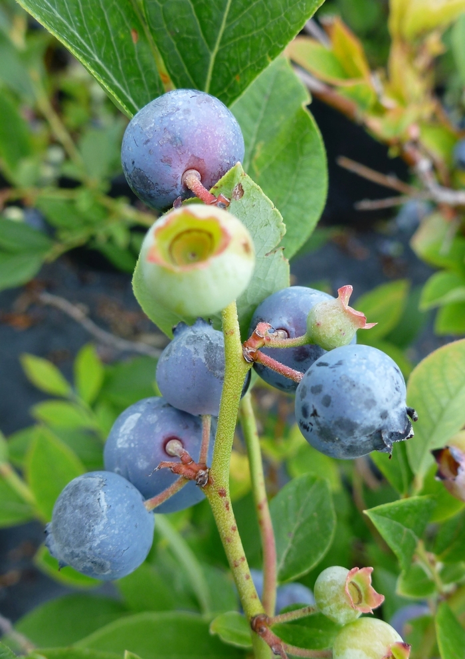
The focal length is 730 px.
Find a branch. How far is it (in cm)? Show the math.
Position in the image: (94, 328)
Edges: (37, 294), (158, 356)
Apparent size = √((158 − 37)² + (356 − 294)²) = 136 px
Physical size ≈ 4.3 cm
Distance from the camera = focal length × physical size / apparent size = 730 × 4.3 / 136 = 23.1 cm
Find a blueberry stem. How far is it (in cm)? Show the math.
Position in the image: (261, 504)
Edges: (247, 394), (273, 612)
Apparent size = √((273 − 247)² + (612 − 394)²) = 220 px
Physical size ≈ 3.4 cm
Distance from the camera = focal length × physical size / apparent size = 730 × 3.4 / 220 = 11.3 cm
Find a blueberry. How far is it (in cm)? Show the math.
Position in the image: (179, 145)
Edges: (127, 179), (230, 112)
Apparent size = √((230 − 127)² + (179 − 112)²) = 123 px
Physical size ≈ 1.5 cm
Distance from the camera = focal length × physical size / apparent size = 730 × 1.5 / 123 = 8.9 cm
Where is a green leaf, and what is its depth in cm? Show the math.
Position in the image: (285, 149)
Edges: (267, 69), (303, 243)
Apparent size = √((303 − 267)² + (243 − 69)²) = 178 px
Physical size ≈ 2.9 cm
Distance from the camera = focal length × physical size / apparent size = 730 × 2.9 / 178 = 11.9 cm
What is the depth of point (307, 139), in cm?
11.8
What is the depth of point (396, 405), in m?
0.087
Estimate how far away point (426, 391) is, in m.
0.123
